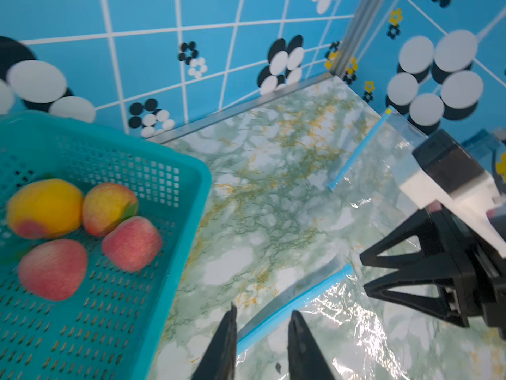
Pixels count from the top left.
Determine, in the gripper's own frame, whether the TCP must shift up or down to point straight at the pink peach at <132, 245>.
Down.
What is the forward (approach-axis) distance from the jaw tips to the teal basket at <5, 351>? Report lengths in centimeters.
~10.1 cm.
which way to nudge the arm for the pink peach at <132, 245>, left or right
Left.
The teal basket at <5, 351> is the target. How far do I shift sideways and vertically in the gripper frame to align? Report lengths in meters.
0.286 m left / 0.186 m down.
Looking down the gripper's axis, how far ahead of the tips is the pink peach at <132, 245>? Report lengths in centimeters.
~16.9 cm.
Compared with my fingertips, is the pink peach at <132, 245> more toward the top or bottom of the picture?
Top.
